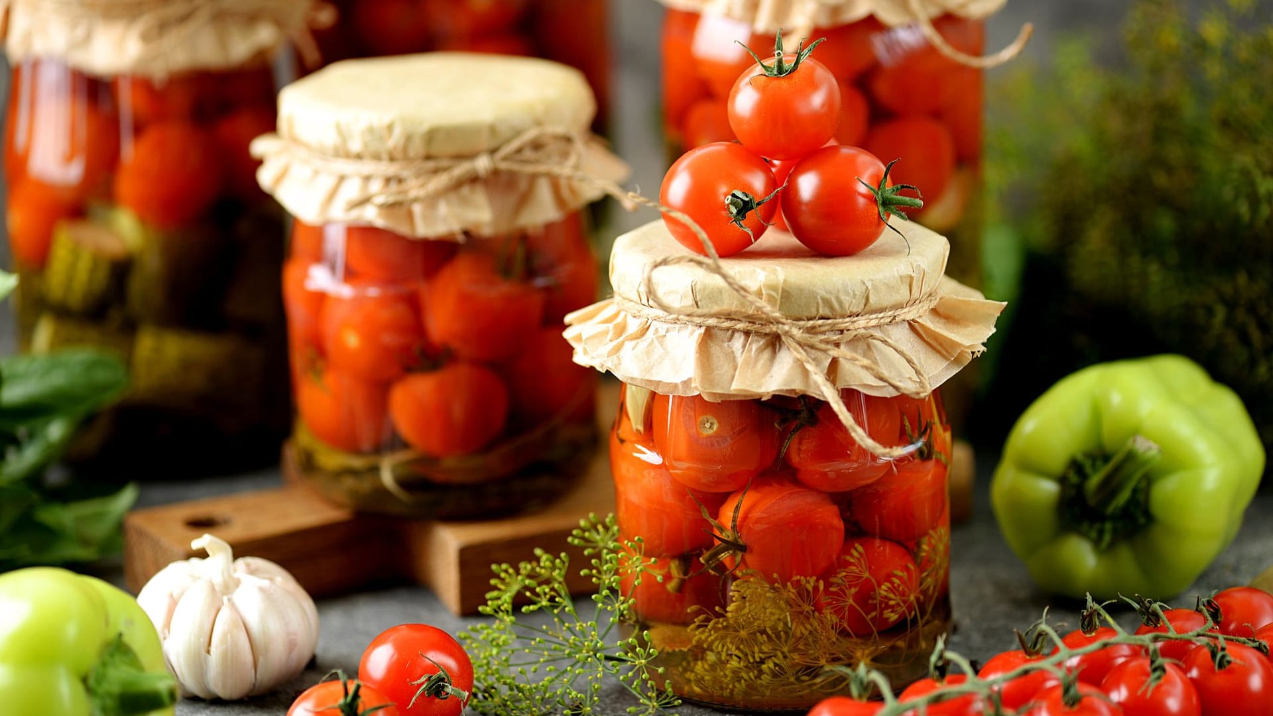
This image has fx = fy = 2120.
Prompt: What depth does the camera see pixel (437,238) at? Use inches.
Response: roughly 26.0 inches

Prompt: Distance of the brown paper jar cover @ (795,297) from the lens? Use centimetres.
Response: roughly 55.5 centimetres

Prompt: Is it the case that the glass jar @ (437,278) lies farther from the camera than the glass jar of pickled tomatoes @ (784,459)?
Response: yes

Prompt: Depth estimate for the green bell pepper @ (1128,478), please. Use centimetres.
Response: roughly 67.4 centimetres

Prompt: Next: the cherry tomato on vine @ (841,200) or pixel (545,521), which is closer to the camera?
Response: the cherry tomato on vine @ (841,200)

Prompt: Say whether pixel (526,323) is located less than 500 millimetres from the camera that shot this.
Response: no

